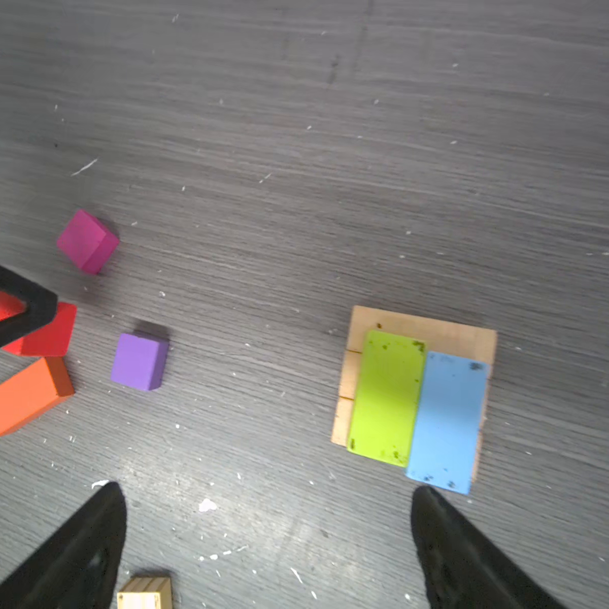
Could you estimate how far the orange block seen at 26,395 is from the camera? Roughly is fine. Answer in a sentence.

The range from the camera to the orange block seen at 26,395 is 24 cm.

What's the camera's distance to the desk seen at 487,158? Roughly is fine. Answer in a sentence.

The distance between the lens and the desk seen at 487,158 is 20 cm.

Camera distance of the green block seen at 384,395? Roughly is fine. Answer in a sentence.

The z-distance from the camera to the green block seen at 384,395 is 17 cm.

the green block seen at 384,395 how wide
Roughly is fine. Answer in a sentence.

A grasp on the green block seen at 384,395 requires a jaw opening of about 3 cm.

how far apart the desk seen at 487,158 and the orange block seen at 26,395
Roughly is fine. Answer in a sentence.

Between the desk seen at 487,158 and the orange block seen at 26,395, the distance is 33 cm.

